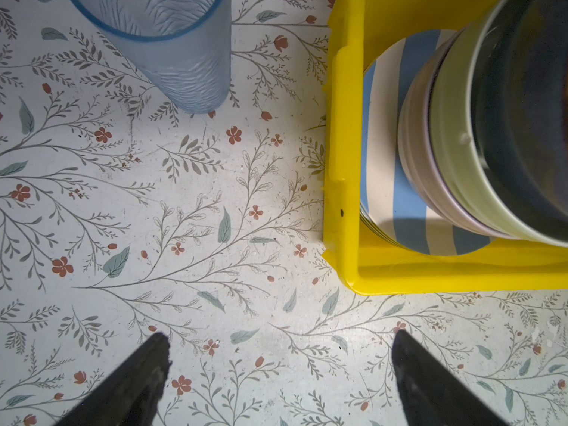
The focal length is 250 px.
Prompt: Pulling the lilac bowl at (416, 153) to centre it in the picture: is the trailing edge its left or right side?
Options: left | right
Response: right

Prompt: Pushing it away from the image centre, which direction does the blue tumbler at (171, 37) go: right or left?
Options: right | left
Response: left

